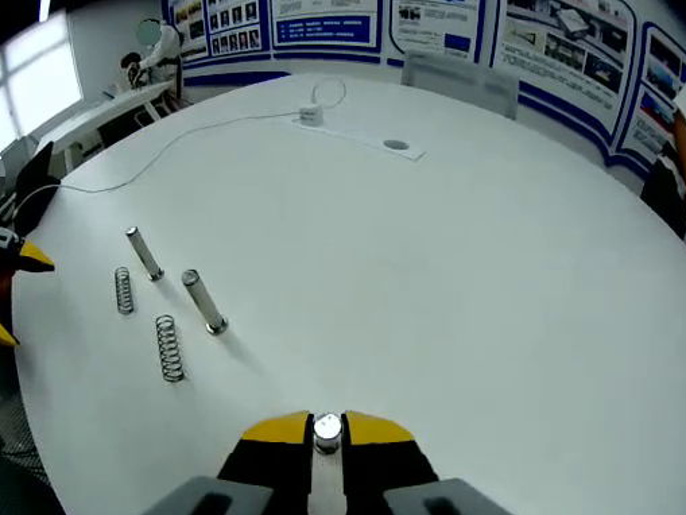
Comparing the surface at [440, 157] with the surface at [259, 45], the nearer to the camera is the surface at [440, 157].
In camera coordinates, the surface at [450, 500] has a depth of 1.7 inches.
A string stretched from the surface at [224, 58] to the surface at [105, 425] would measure 149.4 inches.
